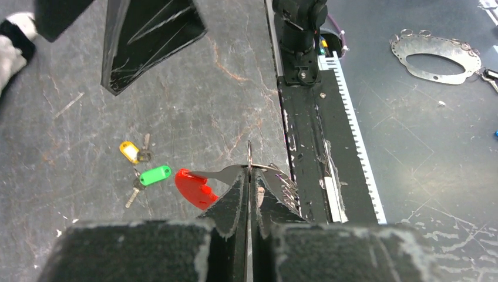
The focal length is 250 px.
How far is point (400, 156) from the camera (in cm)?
42.0
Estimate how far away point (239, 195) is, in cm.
10.2
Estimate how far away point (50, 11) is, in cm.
19.5
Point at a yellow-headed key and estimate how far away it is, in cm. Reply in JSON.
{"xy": [129, 150], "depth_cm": 41.9}
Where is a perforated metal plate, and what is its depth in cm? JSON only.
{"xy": [435, 50], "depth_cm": 52.2}
